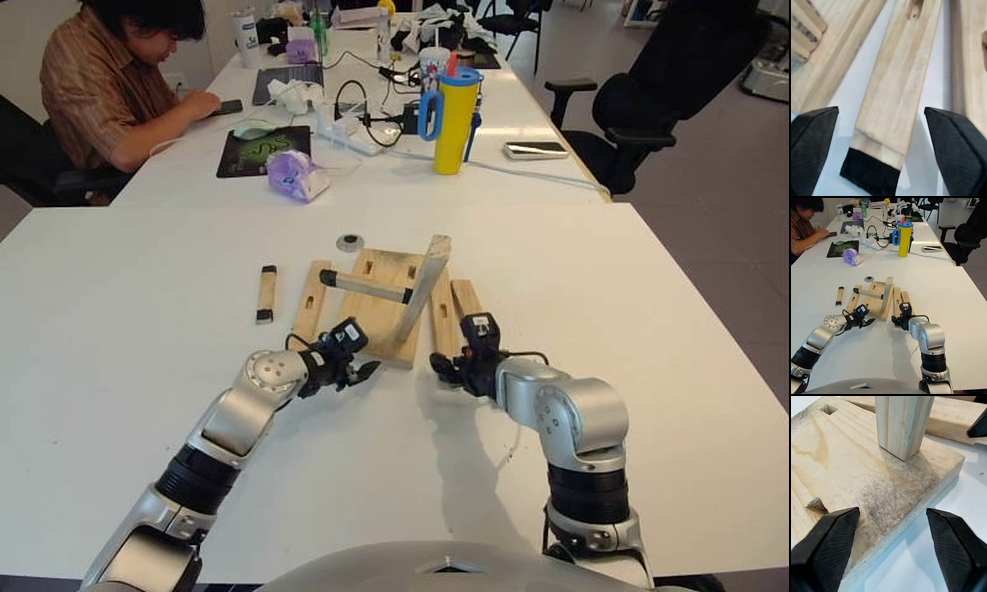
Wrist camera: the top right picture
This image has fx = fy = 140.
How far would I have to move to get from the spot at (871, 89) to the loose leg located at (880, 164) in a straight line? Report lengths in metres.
0.05
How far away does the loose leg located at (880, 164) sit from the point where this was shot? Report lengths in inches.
4
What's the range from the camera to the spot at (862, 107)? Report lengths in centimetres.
10
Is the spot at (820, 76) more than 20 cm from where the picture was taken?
No.
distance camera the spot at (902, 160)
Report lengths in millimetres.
89
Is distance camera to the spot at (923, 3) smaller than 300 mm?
Yes.
